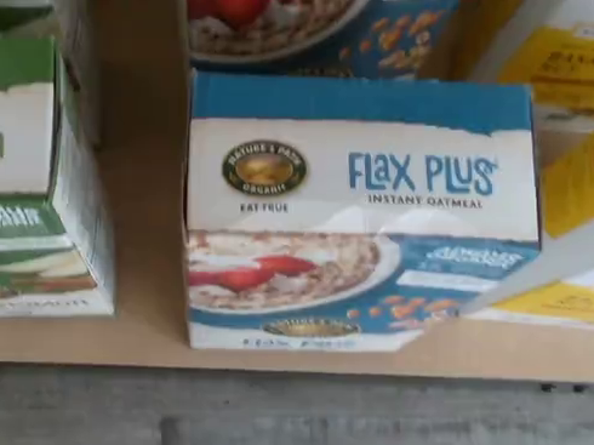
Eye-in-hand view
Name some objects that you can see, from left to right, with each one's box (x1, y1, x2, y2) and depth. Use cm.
blue oatmeal box: [187, 73, 539, 352], 25.1 cm
yellow box: [466, 135, 594, 329], 34.1 cm

